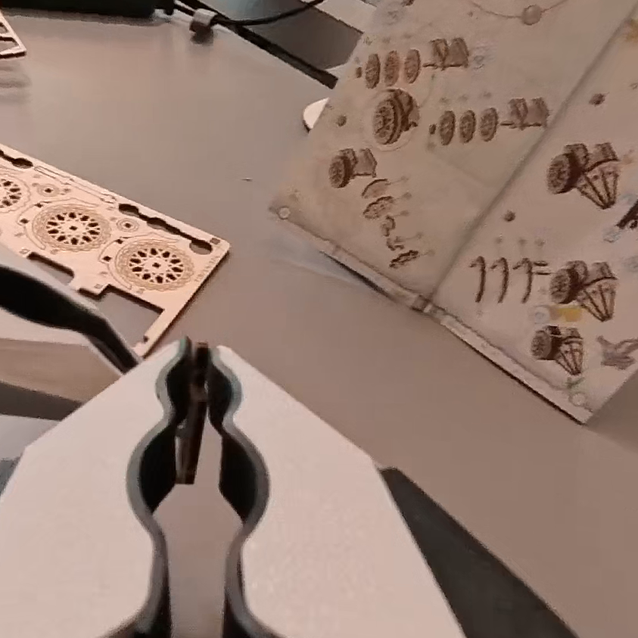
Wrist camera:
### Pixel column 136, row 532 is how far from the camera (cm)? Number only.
7.6

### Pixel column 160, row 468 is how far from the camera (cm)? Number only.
9.8

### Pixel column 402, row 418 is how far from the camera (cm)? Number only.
25.3

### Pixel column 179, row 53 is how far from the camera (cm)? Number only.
44.6

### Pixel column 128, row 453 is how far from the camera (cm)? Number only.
9.1

